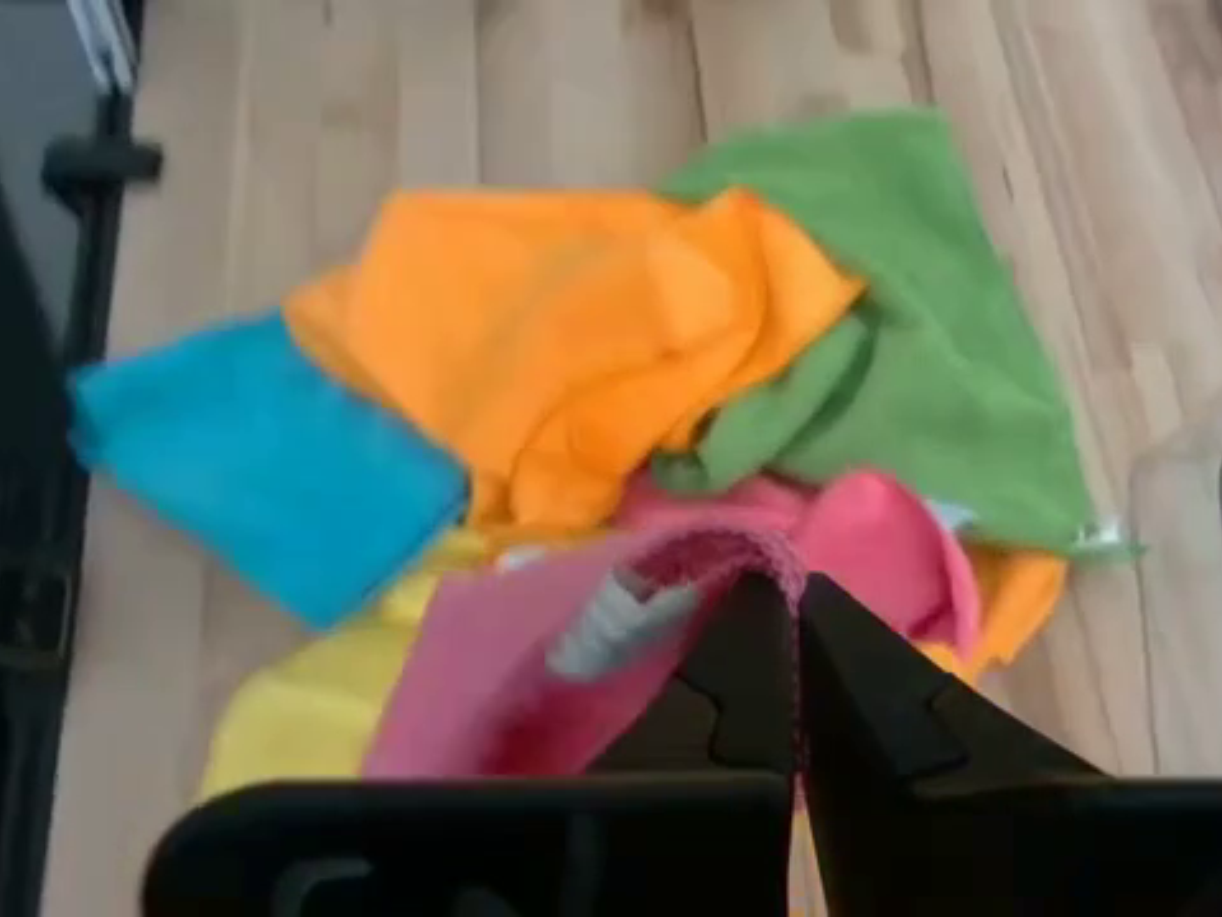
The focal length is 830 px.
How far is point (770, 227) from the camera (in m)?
0.451
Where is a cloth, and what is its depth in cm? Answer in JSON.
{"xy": [266, 459], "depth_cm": 39.6}
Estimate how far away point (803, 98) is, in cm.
52.8
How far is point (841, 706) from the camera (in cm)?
7.6
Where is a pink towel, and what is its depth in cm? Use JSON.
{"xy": [861, 526], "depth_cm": 37.9}
